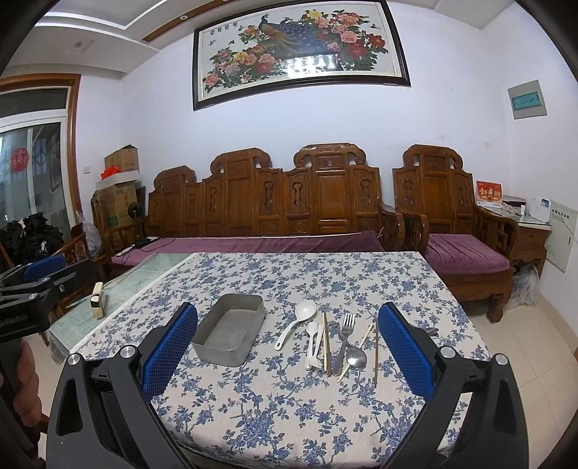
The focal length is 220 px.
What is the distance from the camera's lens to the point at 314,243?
1.399 meters

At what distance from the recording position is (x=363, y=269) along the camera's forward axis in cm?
77.1

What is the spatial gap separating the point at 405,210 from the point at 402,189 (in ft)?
0.484

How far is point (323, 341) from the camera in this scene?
0.461 meters

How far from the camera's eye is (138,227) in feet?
5.853

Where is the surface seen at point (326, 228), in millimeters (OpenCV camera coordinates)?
(272, -108, 1549)

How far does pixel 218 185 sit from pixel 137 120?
1397 millimetres

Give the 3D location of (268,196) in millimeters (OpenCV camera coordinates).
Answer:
(-143, -355, 1638)

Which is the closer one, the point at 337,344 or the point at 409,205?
the point at 337,344

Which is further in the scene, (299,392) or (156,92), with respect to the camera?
(156,92)

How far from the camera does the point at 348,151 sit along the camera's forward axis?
1.451 m

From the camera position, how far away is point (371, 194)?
1.463m

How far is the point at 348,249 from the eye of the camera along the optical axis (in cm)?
125.2

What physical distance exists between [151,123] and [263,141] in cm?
130.5

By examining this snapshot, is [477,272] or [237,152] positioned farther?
[237,152]

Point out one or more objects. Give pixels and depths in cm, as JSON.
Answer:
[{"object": "pale chopstick", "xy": [365, 336], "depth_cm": 45.1}, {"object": "blue-flowered cloth", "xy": [289, 404], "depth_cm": 31.3}, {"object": "metal fork", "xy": [345, 337], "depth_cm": 46.1}, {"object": "large white ladle", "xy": [294, 323], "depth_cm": 50.6}, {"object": "carved wooden bench", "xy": [267, 205], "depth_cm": 164.4}]

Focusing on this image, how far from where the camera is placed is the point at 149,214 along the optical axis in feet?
6.326

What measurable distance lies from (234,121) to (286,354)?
1743mm
